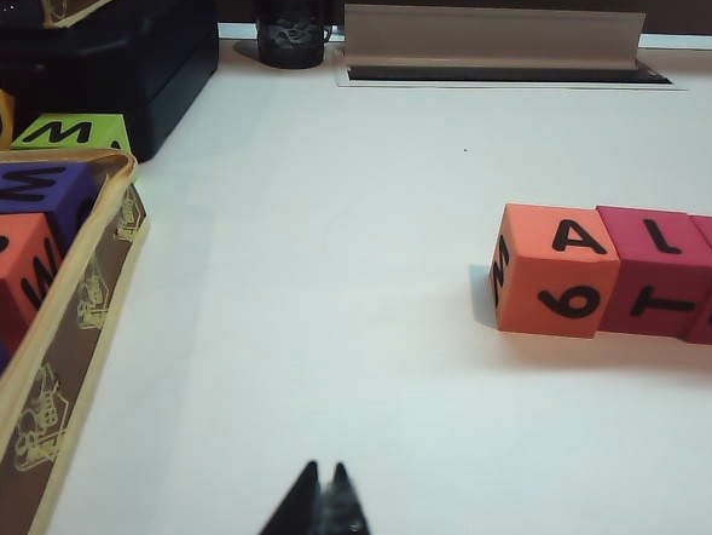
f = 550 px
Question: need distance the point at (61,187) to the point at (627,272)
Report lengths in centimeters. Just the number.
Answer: 29.5

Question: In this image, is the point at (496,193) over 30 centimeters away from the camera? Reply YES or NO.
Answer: YES

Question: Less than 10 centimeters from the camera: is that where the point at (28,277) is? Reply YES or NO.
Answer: NO

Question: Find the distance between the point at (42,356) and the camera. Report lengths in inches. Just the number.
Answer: 8.5

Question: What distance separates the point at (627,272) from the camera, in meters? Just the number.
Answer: 0.270

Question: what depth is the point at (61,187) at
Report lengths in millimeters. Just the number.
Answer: 296

